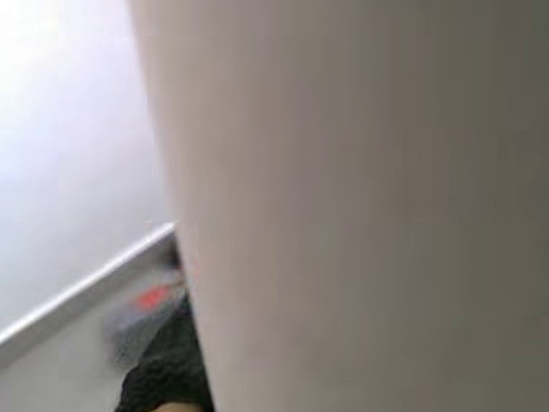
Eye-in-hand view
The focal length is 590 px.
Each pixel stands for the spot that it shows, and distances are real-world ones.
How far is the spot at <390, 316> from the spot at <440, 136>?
1.4 cm.
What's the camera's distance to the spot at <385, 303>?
4.3 cm.
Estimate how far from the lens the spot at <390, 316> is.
4.4 cm.
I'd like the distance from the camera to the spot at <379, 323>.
4.4 cm.
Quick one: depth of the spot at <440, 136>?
3.7 cm.
